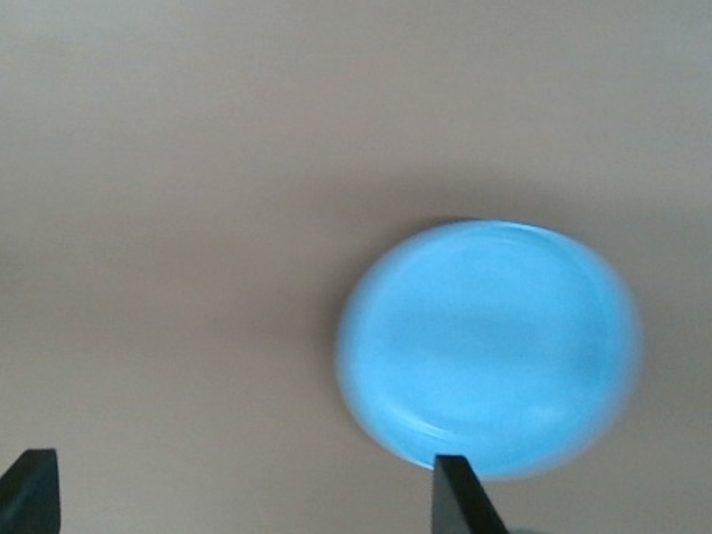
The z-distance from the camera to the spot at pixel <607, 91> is 0.445 m.
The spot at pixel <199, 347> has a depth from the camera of 0.481 m.
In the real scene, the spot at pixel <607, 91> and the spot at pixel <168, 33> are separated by 0.301 m, point to point.
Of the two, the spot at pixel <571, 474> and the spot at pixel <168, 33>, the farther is the spot at pixel <571, 474>.
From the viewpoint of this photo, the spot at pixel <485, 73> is 0.435 m away.
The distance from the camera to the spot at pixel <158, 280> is 0.463 m.
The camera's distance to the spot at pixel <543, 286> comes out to 0.475 m.
